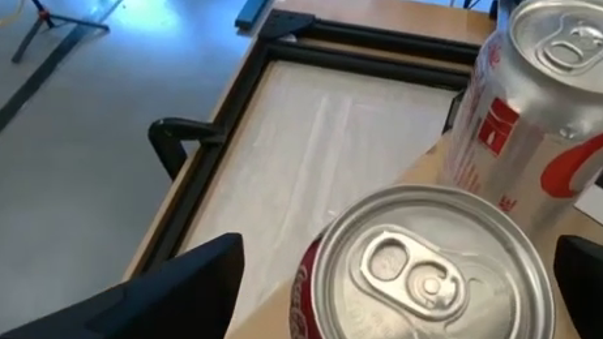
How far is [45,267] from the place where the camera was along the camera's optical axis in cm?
132.6

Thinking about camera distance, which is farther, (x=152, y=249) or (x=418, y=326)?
(x=152, y=249)

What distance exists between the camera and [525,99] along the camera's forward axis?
0.444 feet

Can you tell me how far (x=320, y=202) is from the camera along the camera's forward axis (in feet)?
1.376

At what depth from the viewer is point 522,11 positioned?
0.483ft

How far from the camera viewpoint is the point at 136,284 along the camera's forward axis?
3.15 inches

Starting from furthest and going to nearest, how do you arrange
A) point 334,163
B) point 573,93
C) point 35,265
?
1. point 35,265
2. point 334,163
3. point 573,93

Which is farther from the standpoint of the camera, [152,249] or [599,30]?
[152,249]

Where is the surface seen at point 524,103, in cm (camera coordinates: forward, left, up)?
(13.6, -7.5, 2.2)

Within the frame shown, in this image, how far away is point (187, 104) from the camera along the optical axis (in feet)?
5.560

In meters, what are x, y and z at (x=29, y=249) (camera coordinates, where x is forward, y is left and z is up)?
(1.365, 0.824, -0.246)

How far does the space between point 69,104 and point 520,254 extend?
1.895 meters

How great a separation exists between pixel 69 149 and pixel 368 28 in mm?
1381

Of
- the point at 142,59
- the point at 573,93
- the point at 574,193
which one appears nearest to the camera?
the point at 573,93

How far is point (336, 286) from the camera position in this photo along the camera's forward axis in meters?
0.096

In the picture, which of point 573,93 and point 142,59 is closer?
point 573,93

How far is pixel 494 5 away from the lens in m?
0.577

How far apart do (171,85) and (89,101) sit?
1.016ft

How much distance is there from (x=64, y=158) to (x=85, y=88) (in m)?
0.351

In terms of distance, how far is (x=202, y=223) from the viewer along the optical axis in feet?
1.353

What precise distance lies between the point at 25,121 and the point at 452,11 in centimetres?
164.8

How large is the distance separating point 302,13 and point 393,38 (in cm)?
12.5

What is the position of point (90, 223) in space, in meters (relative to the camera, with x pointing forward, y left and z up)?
(1.406, 0.663, -0.173)
